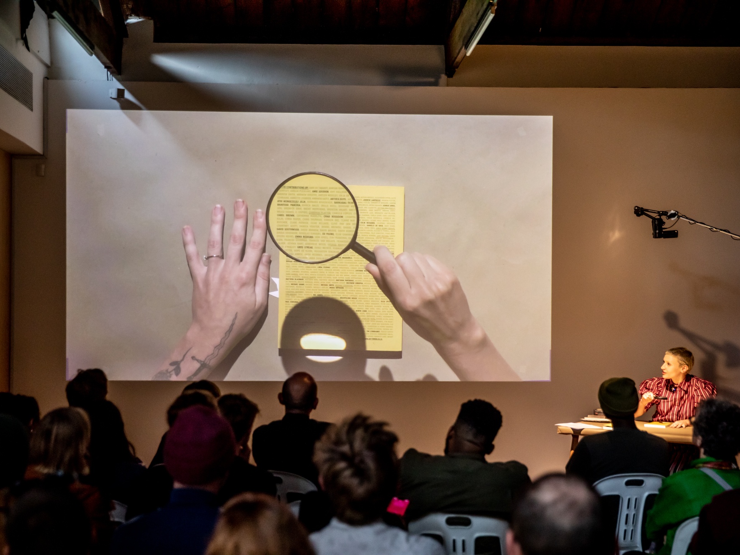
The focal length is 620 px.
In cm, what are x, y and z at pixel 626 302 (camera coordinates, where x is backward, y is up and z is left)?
(-498, -20, -205)

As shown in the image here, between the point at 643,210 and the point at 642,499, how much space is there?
2.82 meters

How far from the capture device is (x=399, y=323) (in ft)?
15.2

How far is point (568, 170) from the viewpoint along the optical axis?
4980 millimetres

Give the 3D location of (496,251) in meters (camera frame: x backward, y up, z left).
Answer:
(-4.69, 0.20, -0.95)

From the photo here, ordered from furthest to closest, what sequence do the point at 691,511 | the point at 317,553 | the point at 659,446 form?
the point at 659,446 > the point at 691,511 > the point at 317,553

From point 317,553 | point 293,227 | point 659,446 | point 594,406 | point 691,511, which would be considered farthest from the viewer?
point 594,406

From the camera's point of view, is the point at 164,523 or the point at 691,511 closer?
the point at 164,523

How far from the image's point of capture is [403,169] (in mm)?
4666

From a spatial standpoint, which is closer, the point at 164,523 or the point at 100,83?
the point at 164,523

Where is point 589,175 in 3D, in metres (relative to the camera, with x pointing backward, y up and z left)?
(-4.98, 0.82, -1.76)

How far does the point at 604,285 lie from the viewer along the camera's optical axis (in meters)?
4.97

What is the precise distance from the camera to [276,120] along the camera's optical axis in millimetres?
4636

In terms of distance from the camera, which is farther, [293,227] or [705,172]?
[705,172]

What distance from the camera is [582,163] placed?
16.3ft

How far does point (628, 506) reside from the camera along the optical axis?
2.64 meters

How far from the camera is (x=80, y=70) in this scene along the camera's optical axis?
480 centimetres

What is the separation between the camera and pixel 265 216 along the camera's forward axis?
4631 mm

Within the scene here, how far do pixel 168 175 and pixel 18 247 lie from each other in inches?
52.3

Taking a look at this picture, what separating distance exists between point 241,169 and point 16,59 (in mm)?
1711

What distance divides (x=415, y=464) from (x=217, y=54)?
387 cm

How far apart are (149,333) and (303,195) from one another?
5.09 feet

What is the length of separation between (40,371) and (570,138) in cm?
454
